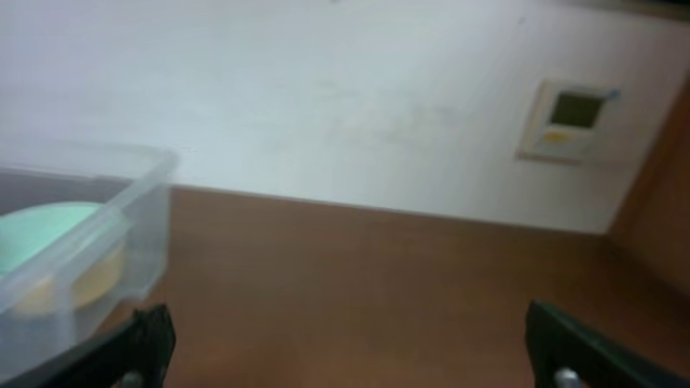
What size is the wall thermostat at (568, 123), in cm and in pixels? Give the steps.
Real size: about 12.2 cm
Endpoints: (557, 159), (581, 85)
Apparent size = sqrt((581 - 557)^2 + (159 - 85)^2) = 78 px
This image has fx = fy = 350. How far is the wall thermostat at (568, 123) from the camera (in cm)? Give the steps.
Depth = focal length * real size / apparent size = 350 * 12.2 / 78 = 54.7 cm
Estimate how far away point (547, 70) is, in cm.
55.0
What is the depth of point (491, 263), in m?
0.524
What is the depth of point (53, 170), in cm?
38.4
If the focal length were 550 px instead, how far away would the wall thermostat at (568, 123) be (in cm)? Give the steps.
Depth = focal length * real size / apparent size = 550 * 12.2 / 78 = 86.0 cm
